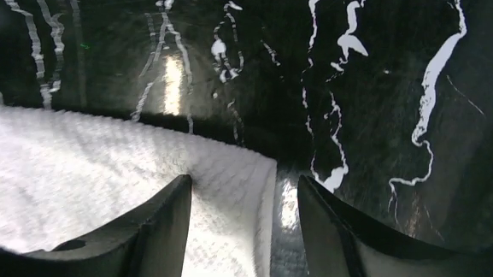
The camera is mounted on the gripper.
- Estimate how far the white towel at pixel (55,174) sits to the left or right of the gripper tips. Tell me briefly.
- Looks like 10.0 centimeters left.
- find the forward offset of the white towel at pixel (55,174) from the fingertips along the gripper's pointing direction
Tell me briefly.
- Approximately 1.8 centimeters.
